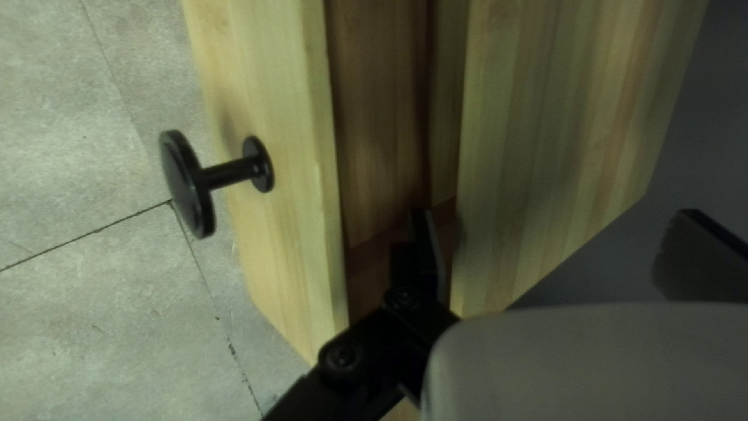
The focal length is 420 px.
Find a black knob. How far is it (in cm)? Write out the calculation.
Location: (190, 180)
Edges: (169, 189), (268, 156)
Apparent span = sqrt((268 - 169)^2 + (189 - 156)^2) = 104 px
Physical span ≈ 2.8 cm
Depth = focal length * physical span / apparent span = 420 * 2.8 / 104 = 11.3 cm
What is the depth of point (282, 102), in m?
0.103
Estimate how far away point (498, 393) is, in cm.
6.7
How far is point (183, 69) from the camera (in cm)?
21.5
